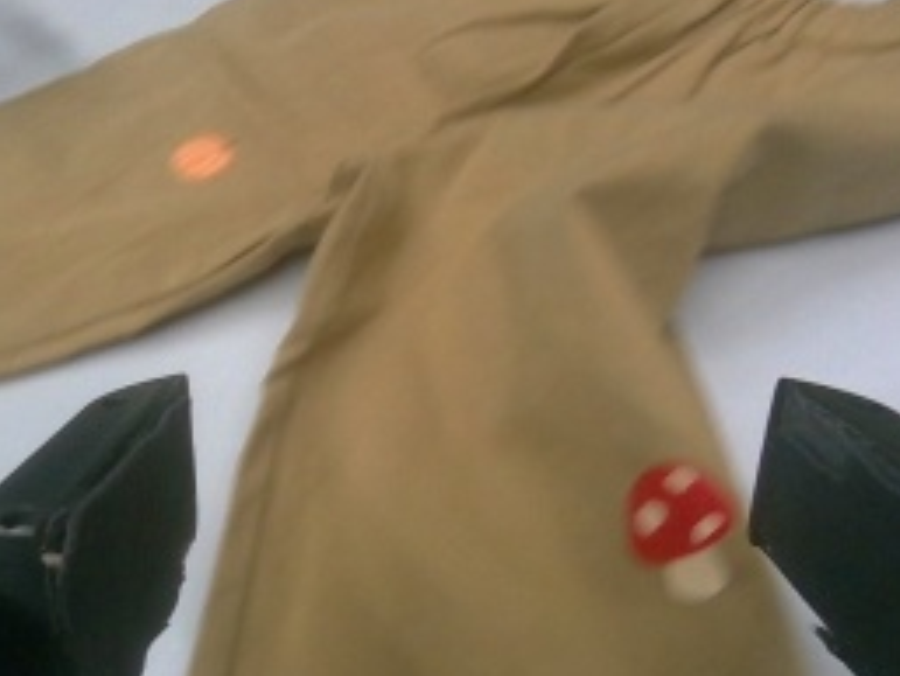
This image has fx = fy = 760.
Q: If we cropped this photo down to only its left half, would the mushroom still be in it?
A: no
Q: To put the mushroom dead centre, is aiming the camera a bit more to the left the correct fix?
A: no
